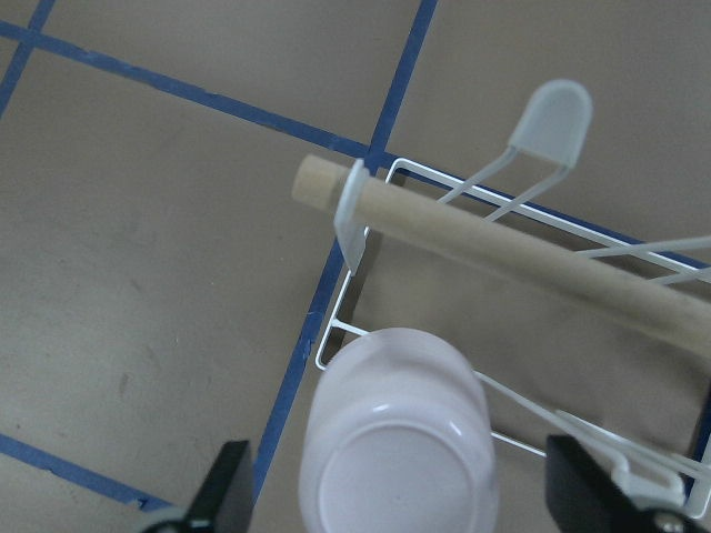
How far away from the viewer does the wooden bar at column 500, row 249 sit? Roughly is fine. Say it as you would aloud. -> Fourteen centimetres.
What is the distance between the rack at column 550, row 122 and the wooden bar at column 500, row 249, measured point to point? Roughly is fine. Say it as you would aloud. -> Five centimetres.
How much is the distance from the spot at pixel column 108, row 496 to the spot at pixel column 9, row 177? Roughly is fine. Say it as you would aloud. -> Twenty centimetres.
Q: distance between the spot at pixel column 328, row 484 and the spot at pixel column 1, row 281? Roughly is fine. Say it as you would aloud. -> Twenty-eight centimetres.
